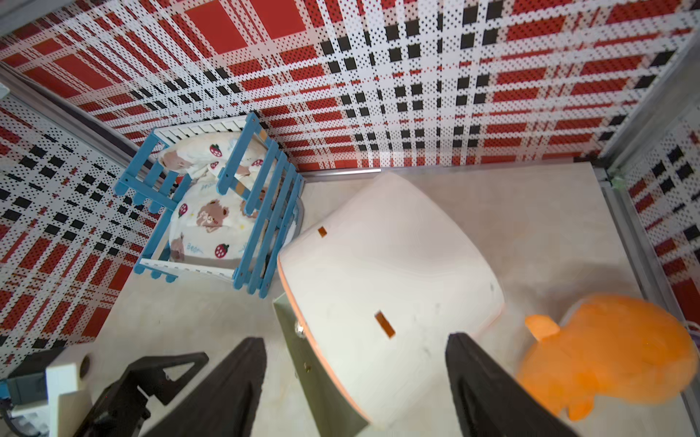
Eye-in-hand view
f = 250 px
Question: Find the left/right offset of the orange soft toy at (623,351) relative to the tips of the gripper.
Answer: Right: 30 cm

Question: What advance is still needed to bring the fingertips level with the orange soft toy at (623,351)?
Answer: Approximately 12 cm

